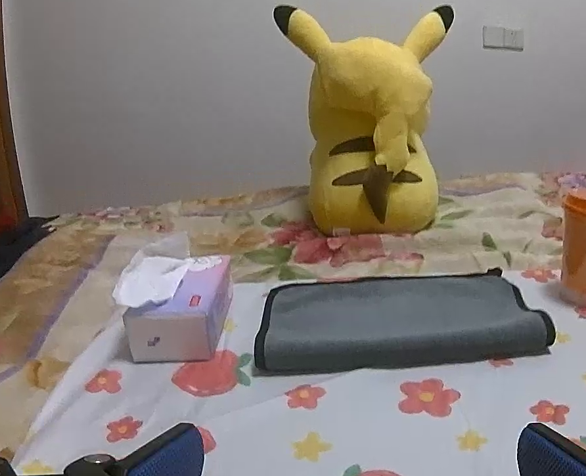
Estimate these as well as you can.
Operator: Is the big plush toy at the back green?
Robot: No, the big plush toy at the back is yellow.
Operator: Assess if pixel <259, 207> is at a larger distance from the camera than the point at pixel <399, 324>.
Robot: Yes.
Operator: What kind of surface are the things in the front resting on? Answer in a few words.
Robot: A white floral cloth
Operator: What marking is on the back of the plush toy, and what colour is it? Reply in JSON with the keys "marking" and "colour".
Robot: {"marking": "stripes", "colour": "brown"}
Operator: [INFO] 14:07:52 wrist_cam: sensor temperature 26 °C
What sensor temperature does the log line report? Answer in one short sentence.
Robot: The log line reports a sensor temperature of 26 °C.
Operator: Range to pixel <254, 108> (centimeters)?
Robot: 179.6
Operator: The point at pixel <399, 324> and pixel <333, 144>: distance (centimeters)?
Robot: 46.3
